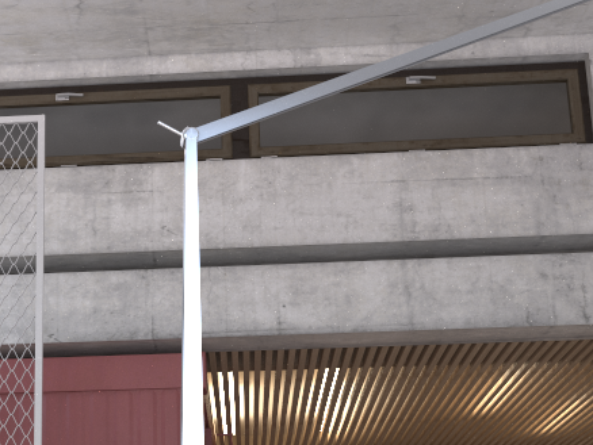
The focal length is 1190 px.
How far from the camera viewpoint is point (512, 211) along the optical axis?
736 cm

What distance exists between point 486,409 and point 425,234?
8.11 ft

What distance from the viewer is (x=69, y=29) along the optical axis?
7.32m

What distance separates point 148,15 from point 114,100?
67 centimetres

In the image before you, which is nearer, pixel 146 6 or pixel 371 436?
pixel 146 6

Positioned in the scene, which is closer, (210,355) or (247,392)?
(210,355)

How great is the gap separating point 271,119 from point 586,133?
193cm

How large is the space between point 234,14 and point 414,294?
198cm

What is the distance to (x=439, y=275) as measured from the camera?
7.20 metres

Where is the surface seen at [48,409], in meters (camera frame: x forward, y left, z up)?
(6.93, 1.48, -1.11)

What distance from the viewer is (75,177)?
7360 mm

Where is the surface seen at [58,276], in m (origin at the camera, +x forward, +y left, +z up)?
(7.12, 1.44, -0.32)

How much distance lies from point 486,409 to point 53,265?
3714 mm

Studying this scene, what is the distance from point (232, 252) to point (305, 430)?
293cm

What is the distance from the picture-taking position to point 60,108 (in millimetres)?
7642

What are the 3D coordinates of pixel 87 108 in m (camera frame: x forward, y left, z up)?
(7.65, 1.34, 0.72)

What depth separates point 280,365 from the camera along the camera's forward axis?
25.3 ft

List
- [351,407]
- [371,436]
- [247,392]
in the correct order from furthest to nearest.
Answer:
1. [371,436]
2. [351,407]
3. [247,392]

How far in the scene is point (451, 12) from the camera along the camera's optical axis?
7475 millimetres

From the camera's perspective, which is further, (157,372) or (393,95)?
(393,95)

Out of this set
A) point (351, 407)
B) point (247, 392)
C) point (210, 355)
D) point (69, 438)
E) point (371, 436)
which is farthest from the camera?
point (371, 436)

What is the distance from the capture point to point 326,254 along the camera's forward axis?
743 cm

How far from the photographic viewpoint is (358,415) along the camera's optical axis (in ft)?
30.2
